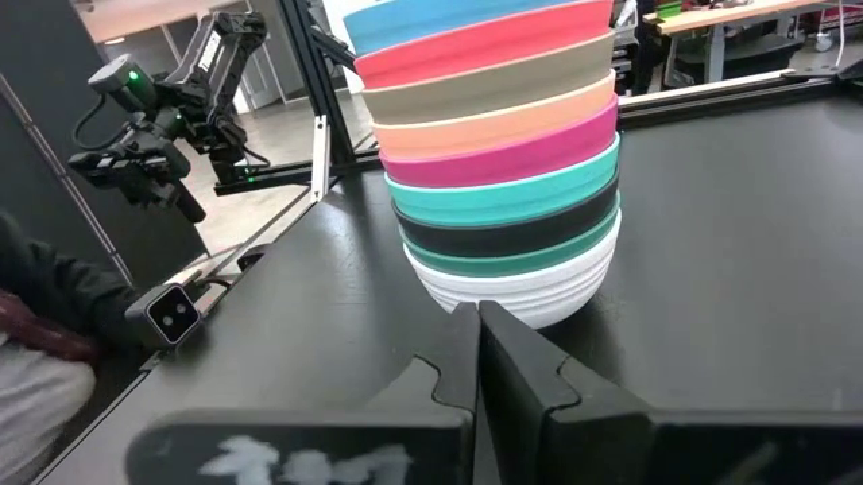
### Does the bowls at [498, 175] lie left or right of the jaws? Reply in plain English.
In this image, the bowls at [498, 175] sit on the gripper's right.

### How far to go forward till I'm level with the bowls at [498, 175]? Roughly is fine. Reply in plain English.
The forward offset of the bowls at [498, 175] from the gripper's fingertips along the gripper's axis is 125 mm.

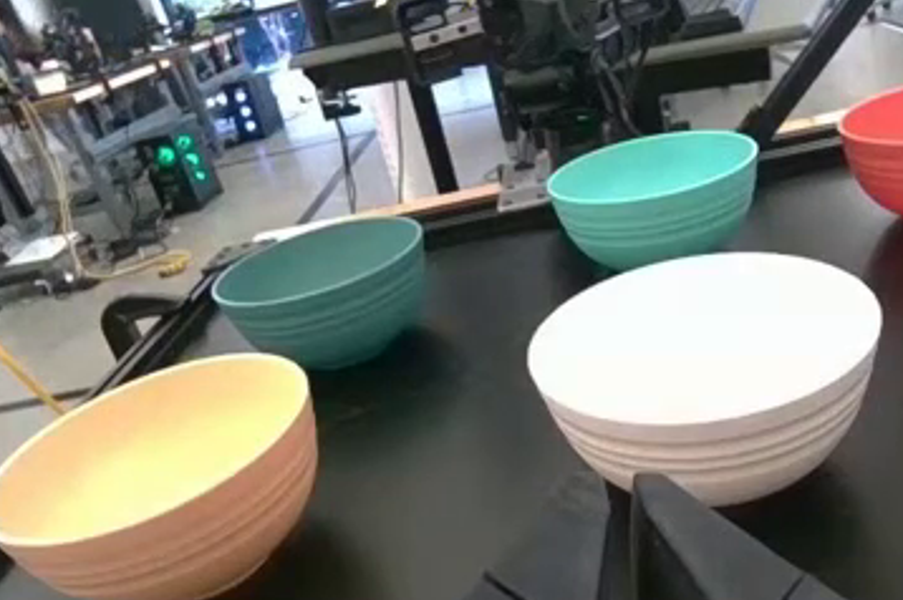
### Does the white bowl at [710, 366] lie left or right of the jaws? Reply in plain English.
In this image, the white bowl sits on the gripper's right.

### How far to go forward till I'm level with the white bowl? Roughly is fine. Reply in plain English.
The forward offset of the white bowl from the gripper's fingertips along the gripper's axis is 290 mm.

